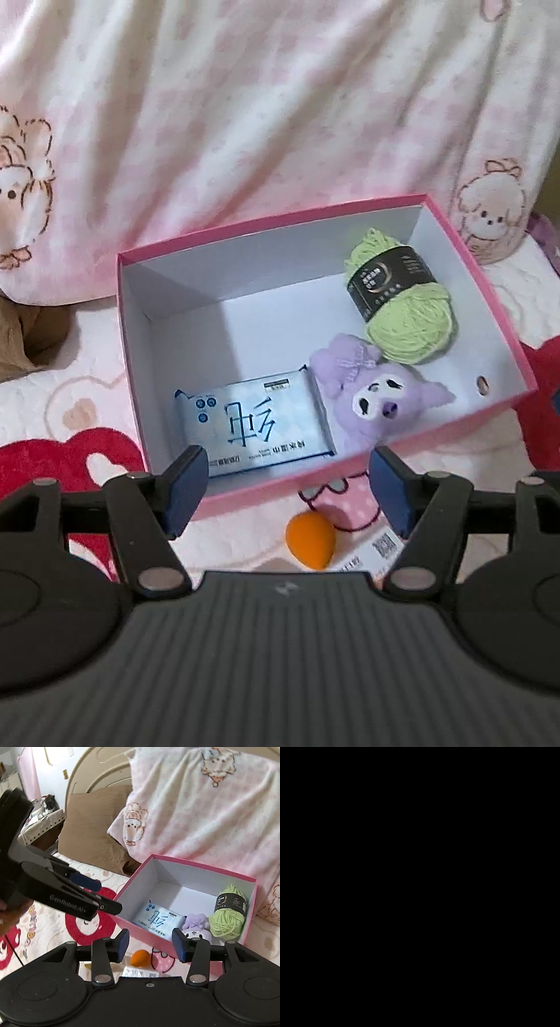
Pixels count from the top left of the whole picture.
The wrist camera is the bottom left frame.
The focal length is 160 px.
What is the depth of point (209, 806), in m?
0.305
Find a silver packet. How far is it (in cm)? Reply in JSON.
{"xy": [140, 973], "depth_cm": 31.0}
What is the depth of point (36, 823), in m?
1.054
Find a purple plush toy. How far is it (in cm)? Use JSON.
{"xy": [196, 927], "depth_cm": 34.2}
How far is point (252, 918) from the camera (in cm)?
35.0
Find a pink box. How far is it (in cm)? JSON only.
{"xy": [134, 876], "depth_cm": 39.4}
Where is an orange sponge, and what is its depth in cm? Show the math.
Position in the image: (140, 958)
Edge pixels: (130, 957), (151, 959)
Apparent span = sqrt((151 - 130)^2 + (959 - 957)^2) = 21 px
Physical span: about 4.5 cm
Distance = focal length * physical span / apparent span = 160 * 4.5 / 21 = 34.3 cm
